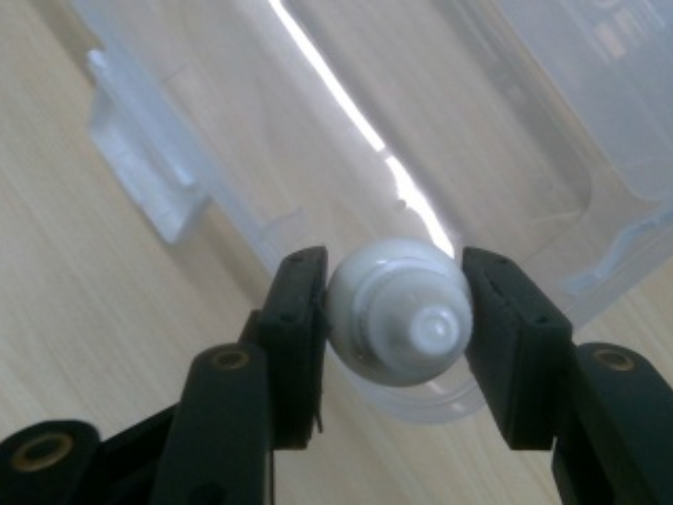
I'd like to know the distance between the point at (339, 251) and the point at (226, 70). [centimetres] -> 12.6 centimetres
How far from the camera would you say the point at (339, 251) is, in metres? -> 0.269 metres
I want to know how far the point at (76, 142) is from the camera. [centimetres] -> 26.7 centimetres
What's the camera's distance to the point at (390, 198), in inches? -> 10.7 inches
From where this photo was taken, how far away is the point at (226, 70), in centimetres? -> 27.0 centimetres
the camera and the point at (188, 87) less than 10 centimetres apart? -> no
